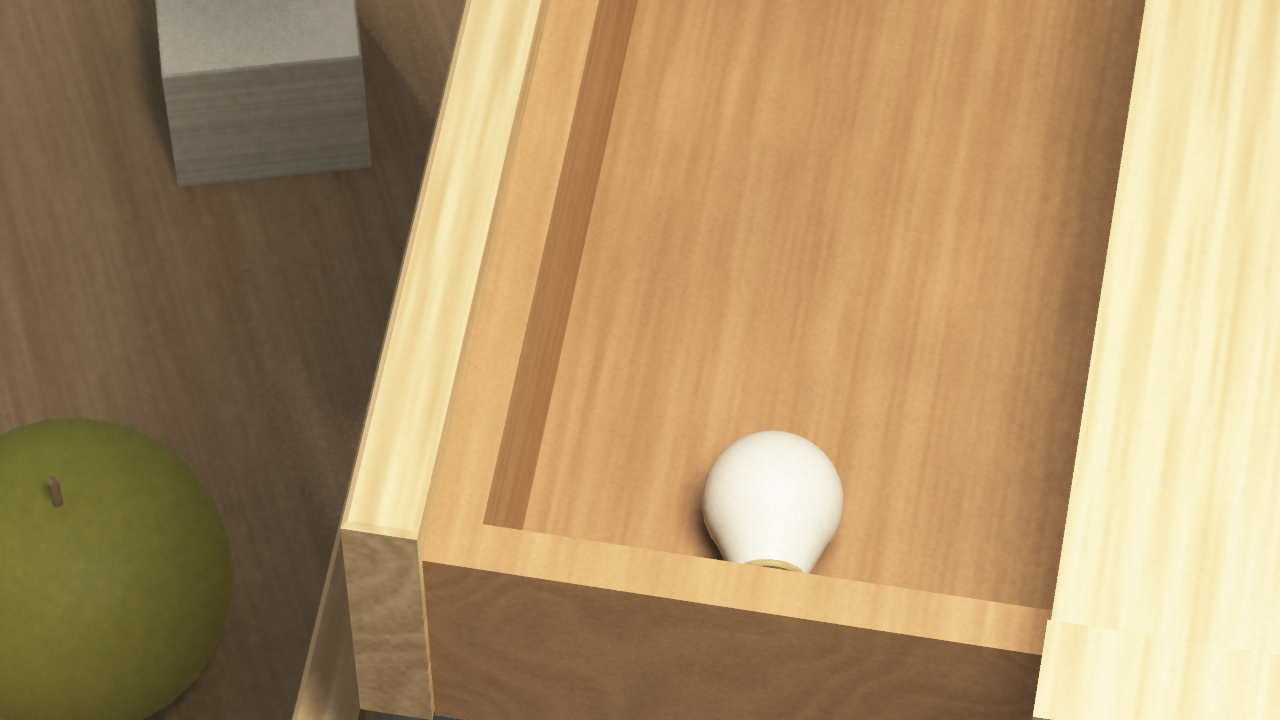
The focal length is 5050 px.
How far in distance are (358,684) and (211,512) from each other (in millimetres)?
369

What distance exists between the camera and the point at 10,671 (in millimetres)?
1162

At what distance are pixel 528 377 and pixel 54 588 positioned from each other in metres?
0.36

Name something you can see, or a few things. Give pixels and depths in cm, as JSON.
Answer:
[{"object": "bulb", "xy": [773, 501], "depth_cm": 82.0}]

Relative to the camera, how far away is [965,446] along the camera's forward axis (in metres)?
0.85

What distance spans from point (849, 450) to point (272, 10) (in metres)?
0.44

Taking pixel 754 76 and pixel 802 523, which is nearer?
pixel 802 523

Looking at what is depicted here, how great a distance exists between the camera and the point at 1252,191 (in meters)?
0.78

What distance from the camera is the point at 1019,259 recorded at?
87.1 centimetres

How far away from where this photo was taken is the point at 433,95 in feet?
4.28

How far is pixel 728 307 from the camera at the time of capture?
866 millimetres

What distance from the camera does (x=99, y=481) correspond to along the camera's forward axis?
116.6 centimetres

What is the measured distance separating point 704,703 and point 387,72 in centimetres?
52.3

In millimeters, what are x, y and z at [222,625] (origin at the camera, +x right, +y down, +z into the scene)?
(-98, 62, 1187)

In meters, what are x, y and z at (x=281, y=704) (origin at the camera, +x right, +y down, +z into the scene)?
(-0.086, 0.083, 1.212)

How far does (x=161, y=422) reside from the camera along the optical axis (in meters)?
1.25

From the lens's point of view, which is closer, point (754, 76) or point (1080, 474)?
point (1080, 474)

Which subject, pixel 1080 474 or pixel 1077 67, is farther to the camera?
pixel 1077 67
